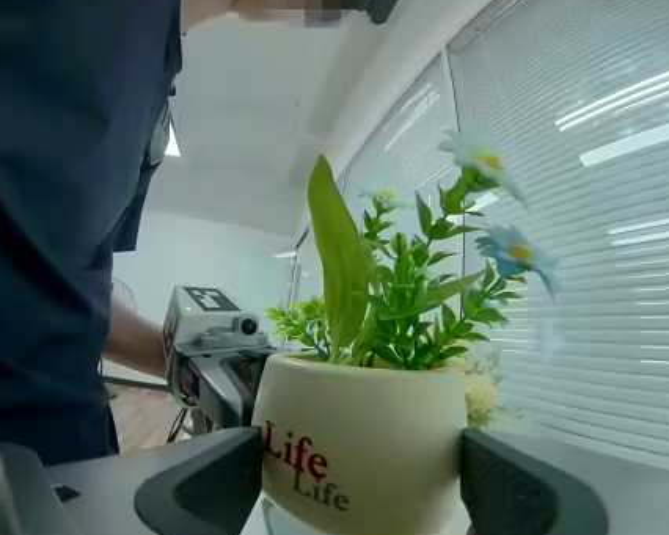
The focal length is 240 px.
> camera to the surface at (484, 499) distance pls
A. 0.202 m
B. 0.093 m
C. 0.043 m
C
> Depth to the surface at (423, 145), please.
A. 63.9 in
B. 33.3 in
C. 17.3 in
B
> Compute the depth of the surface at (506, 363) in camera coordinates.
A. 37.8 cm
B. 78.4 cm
A
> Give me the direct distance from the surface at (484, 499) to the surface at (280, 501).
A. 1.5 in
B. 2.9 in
B
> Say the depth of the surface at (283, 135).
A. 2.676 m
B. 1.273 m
A
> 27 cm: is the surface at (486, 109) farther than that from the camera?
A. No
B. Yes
B
